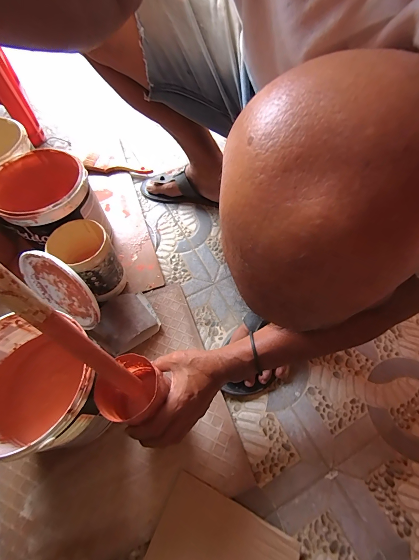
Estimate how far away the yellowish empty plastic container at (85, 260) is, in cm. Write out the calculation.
Edges: (57, 228), (123, 289)
Physical size ≈ 18.4 cm
Size in pixels = √((123 − 57)² + (289 − 228)²) = 90 px
Focal length ≈ 270 px
Distance from the camera = focal length × physical size ÷ size in pixels = 270 × 18.4 ÷ 90 = 55.2 cm
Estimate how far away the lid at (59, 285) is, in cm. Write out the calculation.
Edges: (19, 256), (100, 320)
Physical size ≈ 19.5 cm
Size in pixels = √((100 − 19)² + (320 − 256)²) = 103 px
Distance from the camera = focal length × physical size ÷ size in pixels = 270 × 19.5 ÷ 103 = 51.1 cm
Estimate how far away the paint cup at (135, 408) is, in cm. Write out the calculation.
Edges: (103, 417), (155, 367)
Physical size ≈ 10.1 cm
Size in pixels = √((155 − 103)² + (417 − 367)²) = 72 px
Distance from the camera = focal length × physical size ÷ size in pixels = 270 × 10.1 ÷ 72 = 37.9 cm
